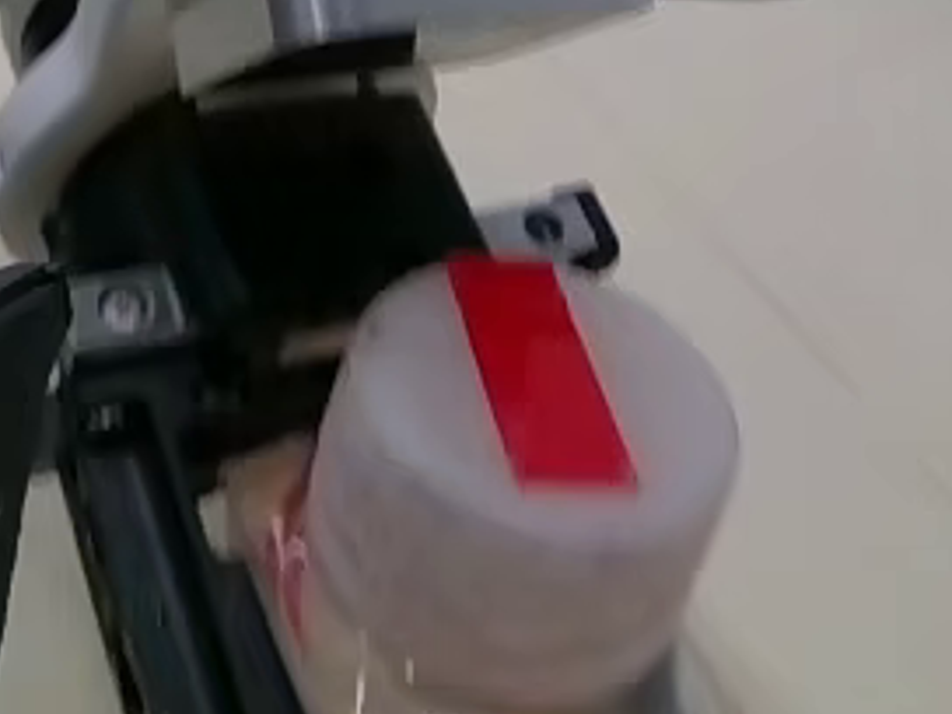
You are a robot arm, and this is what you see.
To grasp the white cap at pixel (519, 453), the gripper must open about four centimetres.
